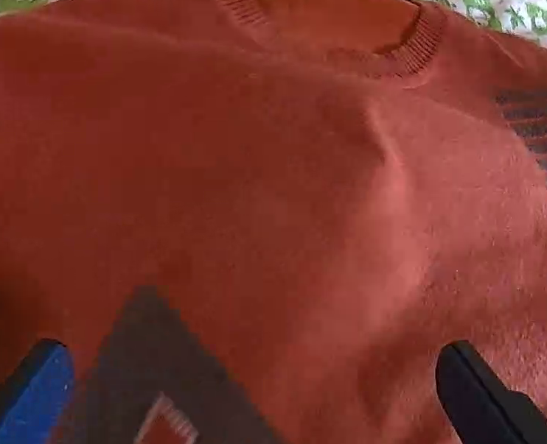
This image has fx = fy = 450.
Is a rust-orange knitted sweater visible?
Yep.
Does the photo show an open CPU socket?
Nope.
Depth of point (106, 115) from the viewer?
Roughly 187 mm.
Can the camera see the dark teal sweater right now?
Nope.
